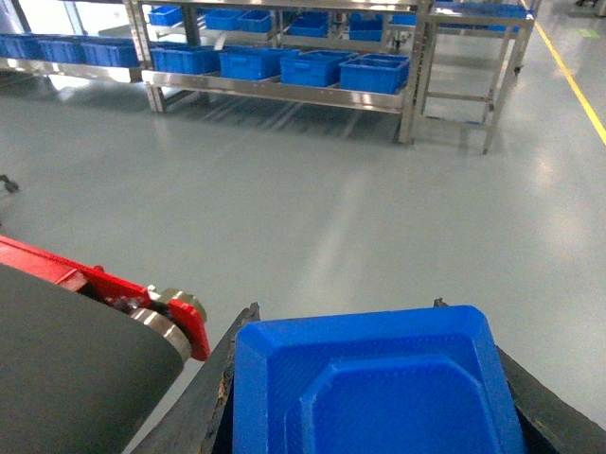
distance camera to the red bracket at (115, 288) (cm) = 43.3
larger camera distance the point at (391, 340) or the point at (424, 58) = point at (424, 58)
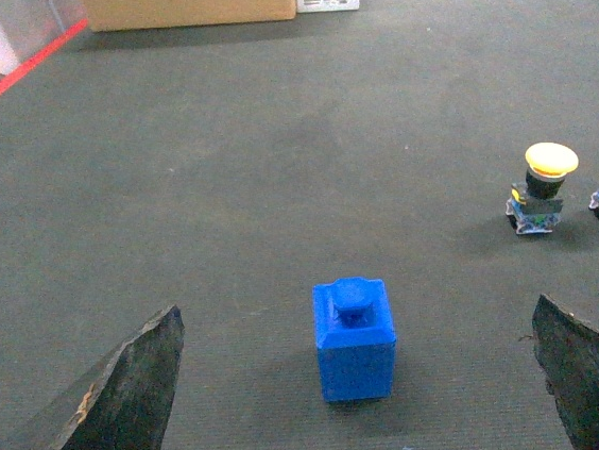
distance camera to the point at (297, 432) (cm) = 27.0
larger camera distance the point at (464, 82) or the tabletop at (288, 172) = point at (464, 82)
